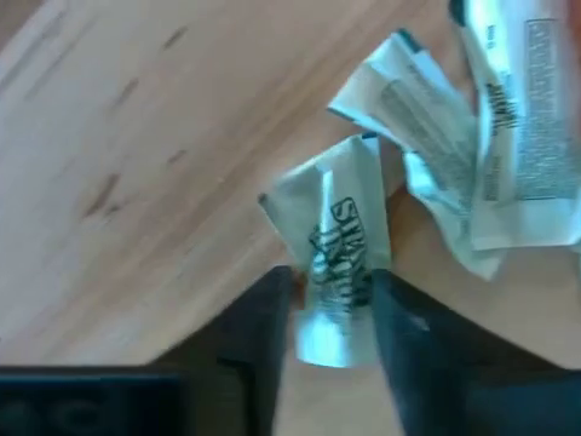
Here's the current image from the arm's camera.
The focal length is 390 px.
- What's the distance from my viewpoint to the surface at column 326, row 400 (cm)? No need to be exact.
- About 10 cm from the camera.
- How far away does the surface at column 16, row 41 sit from the point where this was shot (cm)? No need to be exact.
- It's 8 cm away.
- Work out how far the surface at column 249, row 270 is from the camera's viewpoint. I need it in cm. No need to be exact.
- That's 9 cm.
- I'd like the distance from the camera to the surface at column 139, row 339. I need it in cm. No need to be exact.
- It's roughly 10 cm from the lens.
